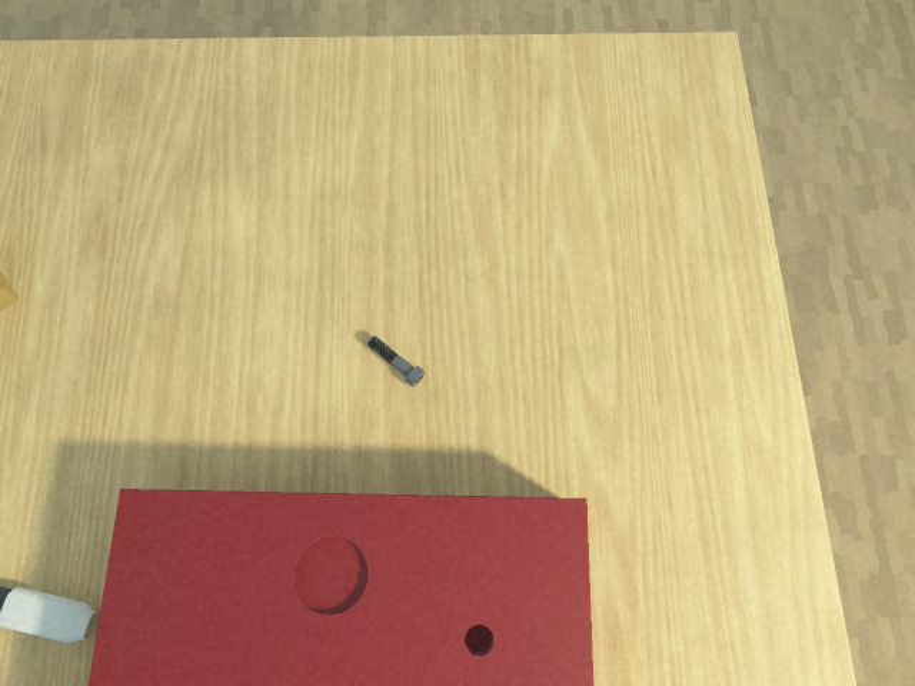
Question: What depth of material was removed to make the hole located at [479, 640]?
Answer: 9 mm

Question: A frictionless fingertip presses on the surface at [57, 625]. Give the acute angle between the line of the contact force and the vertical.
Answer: 1°

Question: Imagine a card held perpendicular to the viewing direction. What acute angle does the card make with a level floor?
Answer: 17°

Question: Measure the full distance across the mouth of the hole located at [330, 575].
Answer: 27 mm

